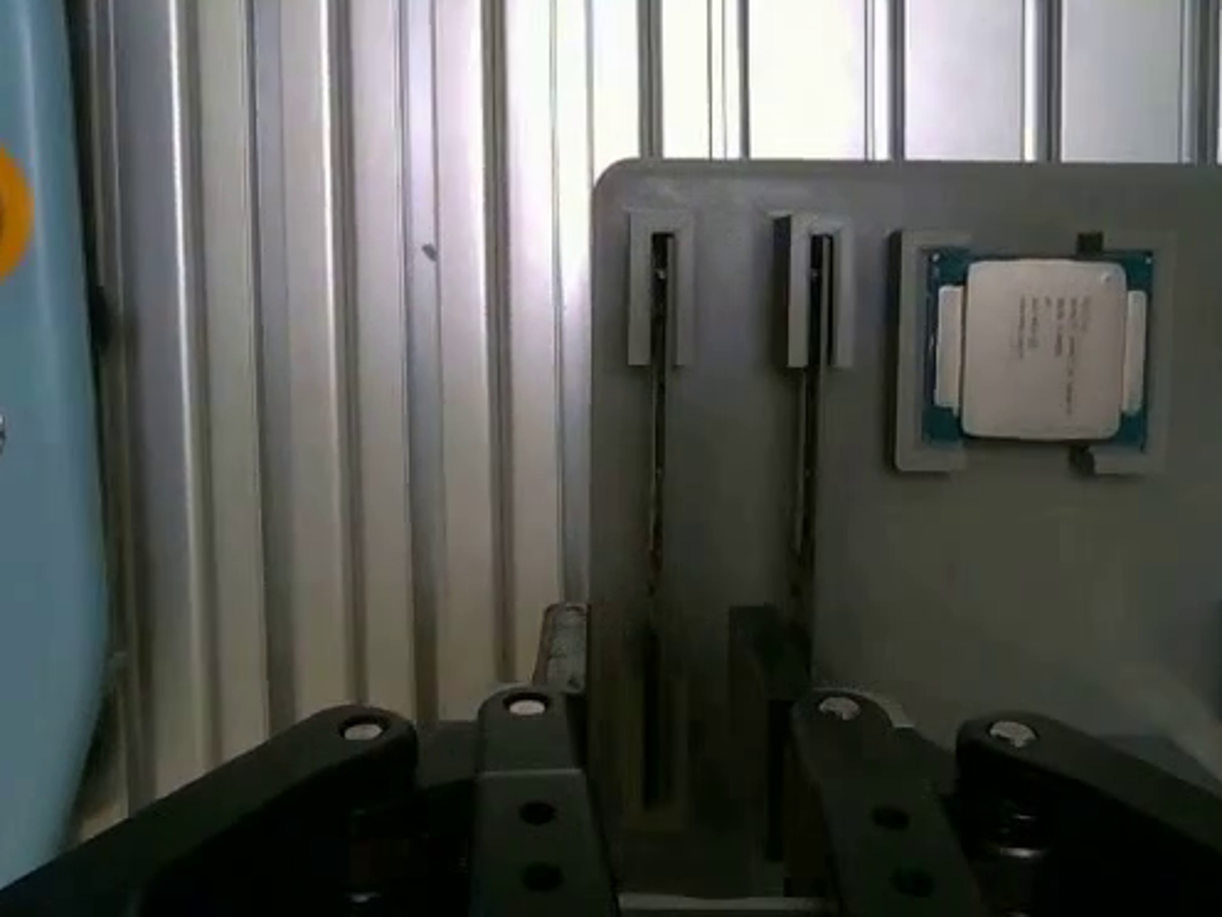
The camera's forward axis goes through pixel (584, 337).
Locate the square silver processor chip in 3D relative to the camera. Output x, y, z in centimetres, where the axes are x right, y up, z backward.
(10.7, 0.4, -22.5)

